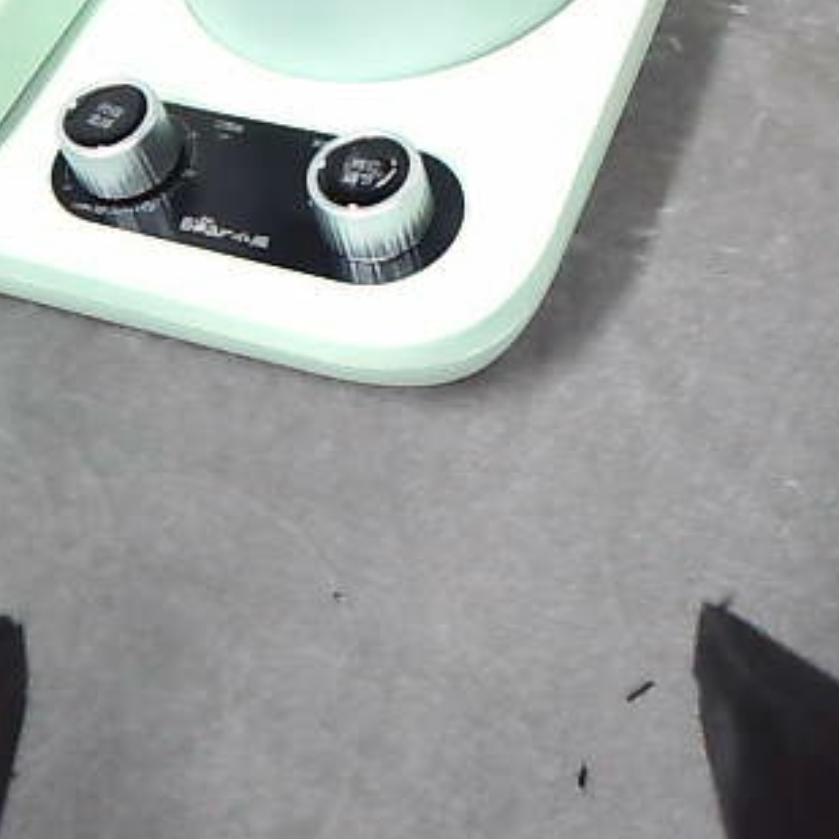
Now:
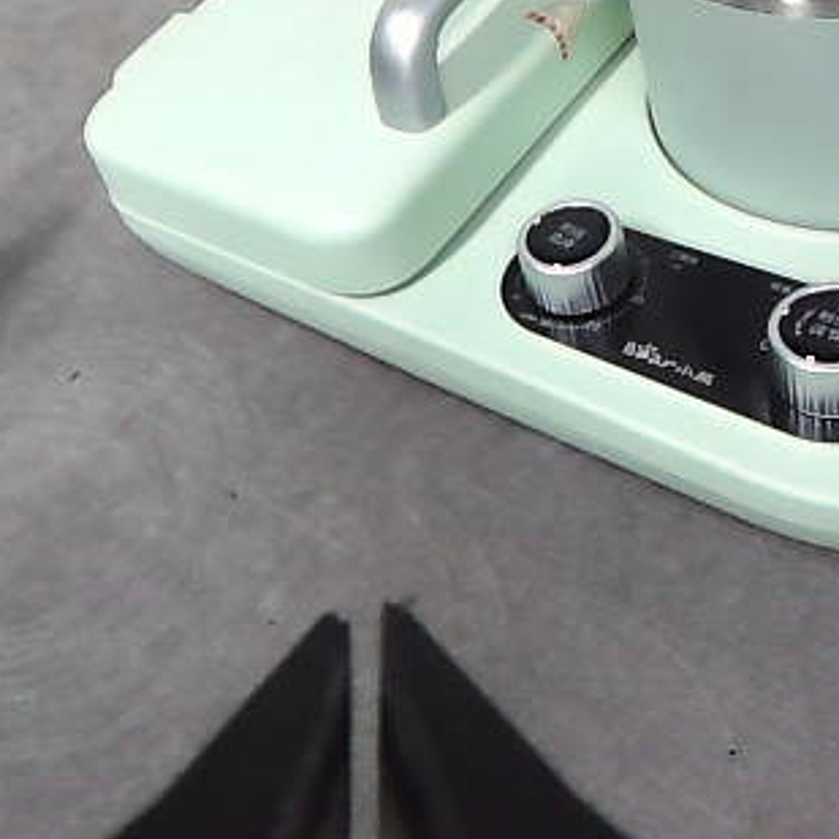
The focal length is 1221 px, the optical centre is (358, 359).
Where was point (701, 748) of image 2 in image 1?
[309, 598]
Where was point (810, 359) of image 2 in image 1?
[351, 207]
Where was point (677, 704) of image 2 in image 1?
[282, 563]
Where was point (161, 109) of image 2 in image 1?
out of view
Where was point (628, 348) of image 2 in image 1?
[185, 224]
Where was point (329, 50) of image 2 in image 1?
out of view
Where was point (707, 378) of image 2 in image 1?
[262, 242]
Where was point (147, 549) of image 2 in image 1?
out of view
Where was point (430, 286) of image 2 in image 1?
out of view
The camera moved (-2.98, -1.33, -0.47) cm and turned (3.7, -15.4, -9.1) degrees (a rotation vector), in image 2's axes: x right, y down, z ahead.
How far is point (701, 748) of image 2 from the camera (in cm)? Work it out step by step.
Match in image 1: (309, 598)
Lens distortion: small
Without the rotation = (309, 598) rotated by (-3.7, 15.4, 9.1) degrees = (597, 703)
Shift in x = 597 - 701 = -104 px
Pixels from centre = 597 - 358 = 239 px
Depth = (focal length · move right - pixels from centre · move ahead) / shift = (1221 · (-2.98) - 239 · (-0.47)) / (-104) = (-3638.58 - (-112.33)) / (-104) = -3526.25 / (-104) = 33.9 cm
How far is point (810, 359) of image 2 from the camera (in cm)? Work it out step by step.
Match in image 1: (351, 207)
Lens distortion: small
Without the rotation = (351, 207) rotated by (-3.7, 15.4, 9.1) degrees = (704, 310)
Shift in x = 704 - 810 = -106 px
Pixels from centre = 704 - 358 = 346 px
Depth = (focal length · move right - pixels from centre · move ahead) / shift = (1221 · (-2.98) - 346 · (-0.47)) / (-106) = (-3638.58 - (-162.62)) / (-106) = -3475.96 / (-106) = 32.8 cm
